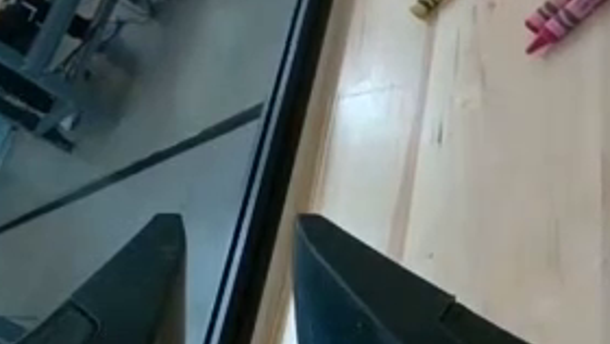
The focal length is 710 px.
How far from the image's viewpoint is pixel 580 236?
0.892 feet

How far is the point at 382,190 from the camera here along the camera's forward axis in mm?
363

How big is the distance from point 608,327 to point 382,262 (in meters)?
0.18

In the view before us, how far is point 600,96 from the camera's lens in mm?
294

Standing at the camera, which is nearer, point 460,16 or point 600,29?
point 600,29

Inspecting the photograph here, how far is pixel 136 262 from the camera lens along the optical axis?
83 millimetres

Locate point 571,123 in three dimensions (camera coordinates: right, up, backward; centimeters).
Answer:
(10.2, 2.0, -29.7)

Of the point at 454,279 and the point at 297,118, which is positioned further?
the point at 297,118

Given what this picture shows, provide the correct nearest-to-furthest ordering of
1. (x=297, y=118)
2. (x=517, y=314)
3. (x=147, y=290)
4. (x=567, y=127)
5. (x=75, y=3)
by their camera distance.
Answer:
(x=147, y=290) → (x=517, y=314) → (x=567, y=127) → (x=297, y=118) → (x=75, y=3)

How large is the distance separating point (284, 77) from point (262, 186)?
8.2 cm

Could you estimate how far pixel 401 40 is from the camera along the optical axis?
16.16 inches

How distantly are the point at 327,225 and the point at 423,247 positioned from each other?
22.7 cm

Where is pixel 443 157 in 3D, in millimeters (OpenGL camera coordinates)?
(62, 7, -343)

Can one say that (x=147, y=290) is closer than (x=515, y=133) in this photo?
Yes

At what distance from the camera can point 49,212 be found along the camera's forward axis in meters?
3.68

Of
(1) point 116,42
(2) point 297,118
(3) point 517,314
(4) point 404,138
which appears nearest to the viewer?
(3) point 517,314

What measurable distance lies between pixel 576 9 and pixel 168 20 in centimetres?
360.5

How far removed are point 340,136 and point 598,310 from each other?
18.7cm

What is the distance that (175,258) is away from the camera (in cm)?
8.6

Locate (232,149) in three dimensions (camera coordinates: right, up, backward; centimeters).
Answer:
(-26.5, 8.2, -249.3)

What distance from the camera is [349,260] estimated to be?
0.09m

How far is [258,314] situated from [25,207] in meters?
3.88

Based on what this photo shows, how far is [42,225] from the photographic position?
3.63 metres
